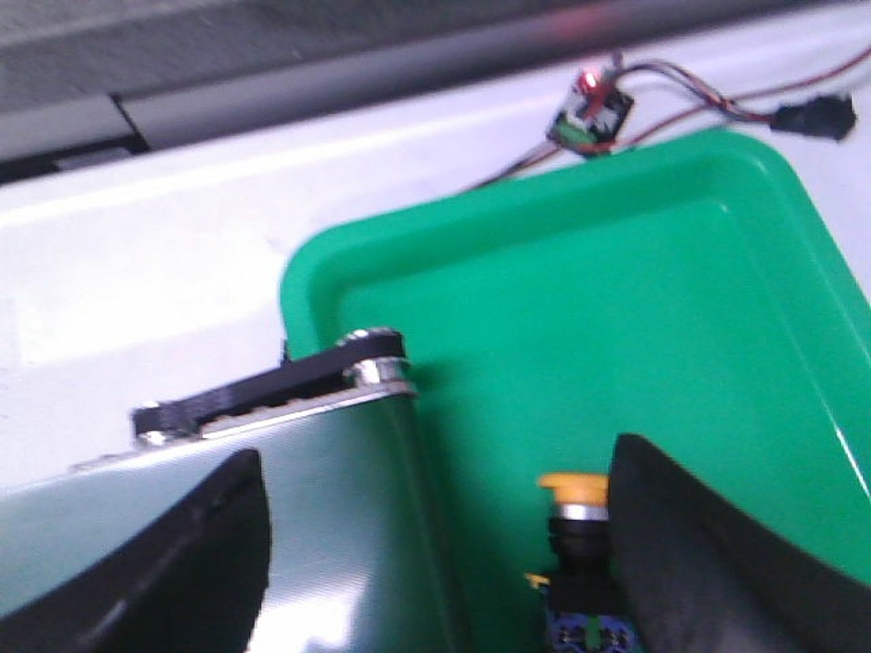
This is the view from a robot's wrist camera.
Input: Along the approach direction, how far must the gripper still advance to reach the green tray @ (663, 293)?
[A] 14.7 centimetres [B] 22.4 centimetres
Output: B
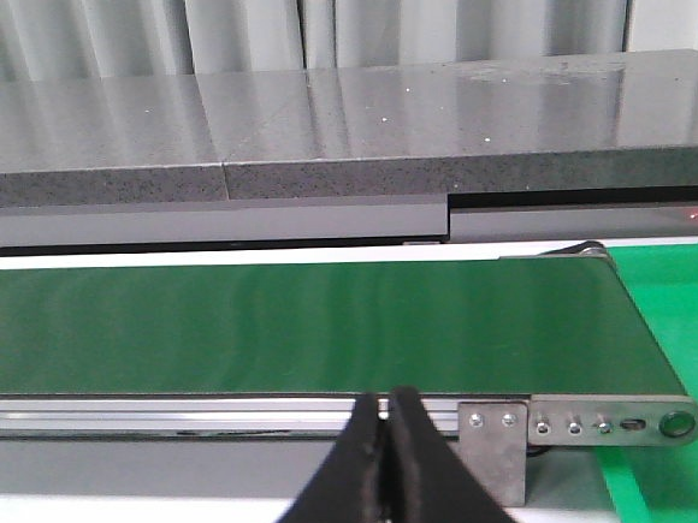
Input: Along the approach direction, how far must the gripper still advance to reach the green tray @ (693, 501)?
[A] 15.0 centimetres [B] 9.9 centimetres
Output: A
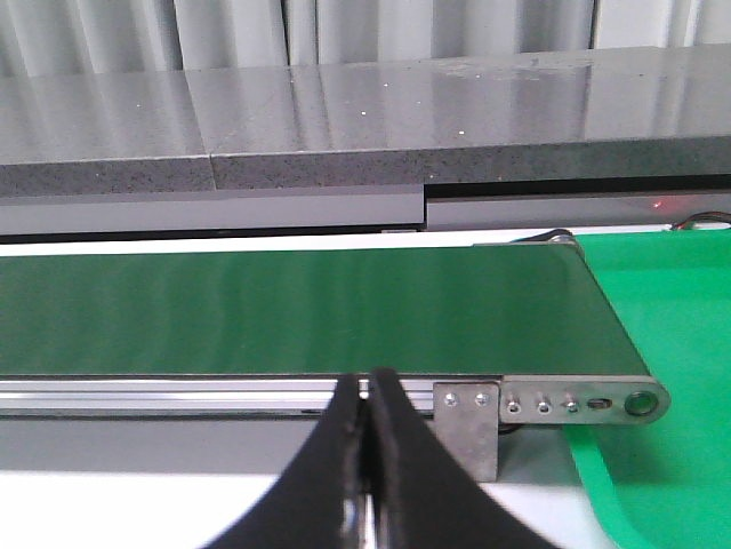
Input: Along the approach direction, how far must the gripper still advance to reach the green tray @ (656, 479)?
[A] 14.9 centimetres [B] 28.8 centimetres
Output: A
